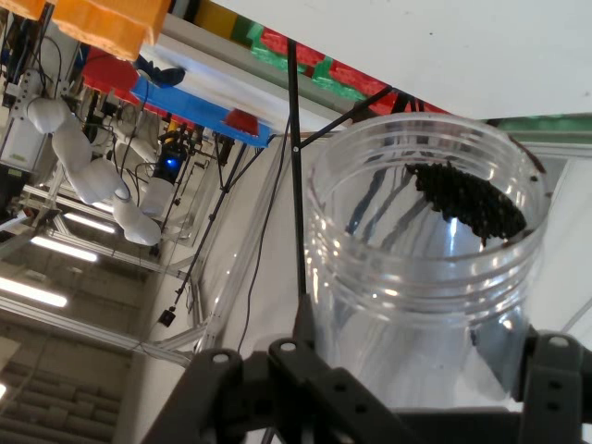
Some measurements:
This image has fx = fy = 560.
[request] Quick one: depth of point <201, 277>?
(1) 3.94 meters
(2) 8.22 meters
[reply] 1
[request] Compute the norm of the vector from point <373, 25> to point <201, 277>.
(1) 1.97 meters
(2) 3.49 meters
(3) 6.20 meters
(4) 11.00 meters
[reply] 2
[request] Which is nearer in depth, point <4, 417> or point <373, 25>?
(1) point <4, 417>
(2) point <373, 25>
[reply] 2
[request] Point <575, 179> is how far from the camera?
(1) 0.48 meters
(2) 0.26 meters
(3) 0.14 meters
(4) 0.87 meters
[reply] 4
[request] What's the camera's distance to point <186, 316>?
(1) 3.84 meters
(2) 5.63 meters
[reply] 1
